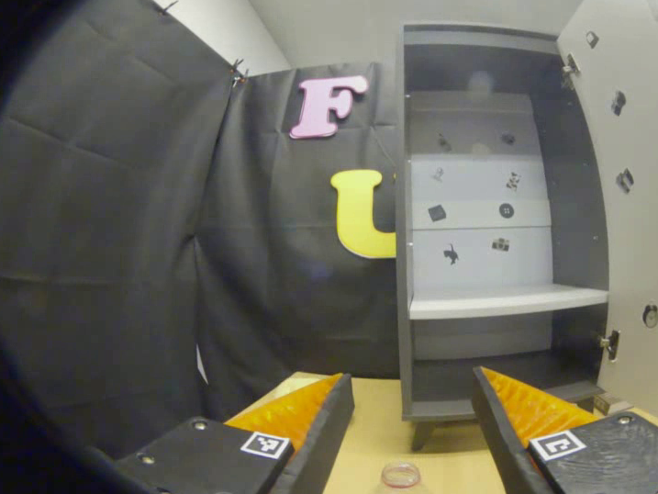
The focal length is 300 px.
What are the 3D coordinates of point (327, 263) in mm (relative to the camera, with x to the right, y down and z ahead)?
(-7, 55, 883)

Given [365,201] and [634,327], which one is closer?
[634,327]

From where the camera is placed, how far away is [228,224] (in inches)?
38.19

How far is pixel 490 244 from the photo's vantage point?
0.622 metres

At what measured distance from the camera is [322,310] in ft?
2.907

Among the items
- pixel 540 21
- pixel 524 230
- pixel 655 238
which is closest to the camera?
pixel 655 238

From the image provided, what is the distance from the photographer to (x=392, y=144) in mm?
914

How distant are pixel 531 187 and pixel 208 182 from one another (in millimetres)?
1068

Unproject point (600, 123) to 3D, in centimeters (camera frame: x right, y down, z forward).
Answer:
(44.1, -24.0, 29.0)

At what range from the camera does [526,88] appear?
558 millimetres

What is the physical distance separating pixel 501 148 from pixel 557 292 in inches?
17.83

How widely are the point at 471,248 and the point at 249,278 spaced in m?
0.687

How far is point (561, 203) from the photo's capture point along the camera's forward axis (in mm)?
504

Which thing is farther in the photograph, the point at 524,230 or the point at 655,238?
the point at 524,230

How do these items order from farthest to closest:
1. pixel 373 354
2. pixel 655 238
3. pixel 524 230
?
pixel 373 354 → pixel 524 230 → pixel 655 238

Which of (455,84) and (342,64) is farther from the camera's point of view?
(342,64)

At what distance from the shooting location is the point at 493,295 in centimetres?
49.4

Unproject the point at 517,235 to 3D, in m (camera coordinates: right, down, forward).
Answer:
(0.448, -0.027, 0.600)

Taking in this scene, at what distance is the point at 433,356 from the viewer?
640 millimetres

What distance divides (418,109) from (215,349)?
3.695 feet

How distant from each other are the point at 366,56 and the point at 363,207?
8.420 ft

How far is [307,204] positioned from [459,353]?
66.0 cm

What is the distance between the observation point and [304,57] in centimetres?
247.6
